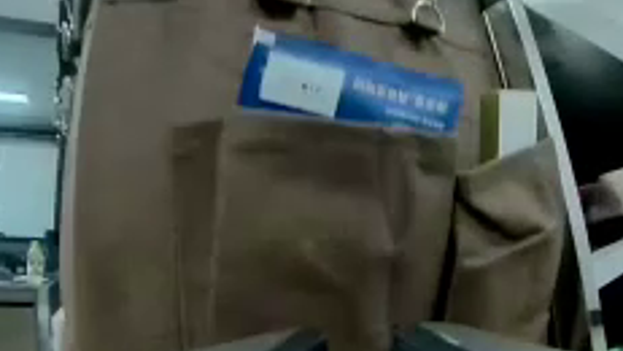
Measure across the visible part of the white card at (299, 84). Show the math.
Actual size ≈ 3.5 cm
Endpoints: (263, 73), (338, 96)
Apparent size = √((338 − 263)² + (96 − 73)²) = 78 px
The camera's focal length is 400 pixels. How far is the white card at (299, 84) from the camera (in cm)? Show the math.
Distance = focal length × actual size ÷ apparent size = 400 × 3.5 ÷ 78 = 17.9 cm
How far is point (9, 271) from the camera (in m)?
1.87
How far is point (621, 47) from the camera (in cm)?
53.3
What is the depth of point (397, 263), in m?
0.17
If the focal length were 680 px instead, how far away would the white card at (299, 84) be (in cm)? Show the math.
Distance = focal length × actual size ÷ apparent size = 680 × 3.5 ÷ 78 = 30.5 cm
